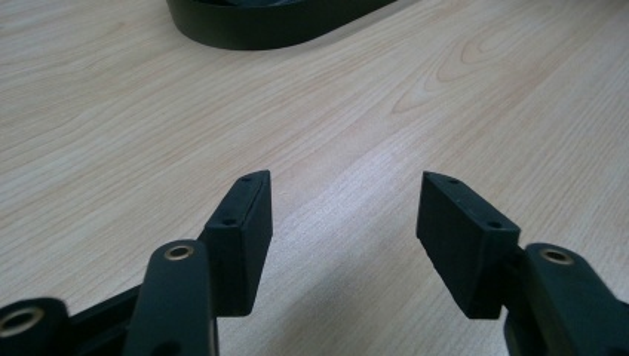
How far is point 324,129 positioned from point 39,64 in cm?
20.9

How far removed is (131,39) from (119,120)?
0.096m

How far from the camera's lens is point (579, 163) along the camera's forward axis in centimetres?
16.3

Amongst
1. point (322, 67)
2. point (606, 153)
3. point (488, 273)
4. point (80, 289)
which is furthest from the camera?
point (322, 67)

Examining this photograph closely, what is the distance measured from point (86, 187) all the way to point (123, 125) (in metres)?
0.045

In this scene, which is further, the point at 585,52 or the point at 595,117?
the point at 585,52

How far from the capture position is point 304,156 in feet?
0.551

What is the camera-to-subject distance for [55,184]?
0.158 metres

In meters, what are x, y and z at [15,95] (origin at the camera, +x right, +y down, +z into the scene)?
(-0.188, -0.052, 0.201)

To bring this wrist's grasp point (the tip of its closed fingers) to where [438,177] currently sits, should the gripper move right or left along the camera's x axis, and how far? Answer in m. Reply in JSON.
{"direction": "right", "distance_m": 0.026}

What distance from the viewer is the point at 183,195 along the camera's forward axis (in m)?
0.154

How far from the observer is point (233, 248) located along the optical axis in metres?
0.072

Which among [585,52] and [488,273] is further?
[585,52]

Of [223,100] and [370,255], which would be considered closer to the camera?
[370,255]

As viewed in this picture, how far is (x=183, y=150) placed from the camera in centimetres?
17.1

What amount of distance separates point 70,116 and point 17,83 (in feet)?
0.195

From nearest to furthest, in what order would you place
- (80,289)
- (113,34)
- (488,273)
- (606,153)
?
(488,273) → (80,289) → (606,153) → (113,34)

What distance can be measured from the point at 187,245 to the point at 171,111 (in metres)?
0.145

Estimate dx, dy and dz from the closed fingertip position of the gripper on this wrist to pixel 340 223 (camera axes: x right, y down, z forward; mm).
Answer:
(1, 14, 31)

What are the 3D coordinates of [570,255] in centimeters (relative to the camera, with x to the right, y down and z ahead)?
(5.2, 1.6, 6.5)

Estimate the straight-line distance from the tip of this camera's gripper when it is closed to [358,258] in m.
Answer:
0.035

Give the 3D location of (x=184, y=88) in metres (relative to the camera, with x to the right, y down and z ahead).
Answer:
(-0.082, -0.057, 0.205)

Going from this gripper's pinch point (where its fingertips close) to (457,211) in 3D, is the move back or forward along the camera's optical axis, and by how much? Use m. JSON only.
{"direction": "back", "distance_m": 0.034}

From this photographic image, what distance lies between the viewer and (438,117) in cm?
18.5

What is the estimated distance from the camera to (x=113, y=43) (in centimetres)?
24.0

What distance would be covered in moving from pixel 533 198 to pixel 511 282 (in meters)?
0.103

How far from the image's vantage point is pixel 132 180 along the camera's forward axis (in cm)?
15.9
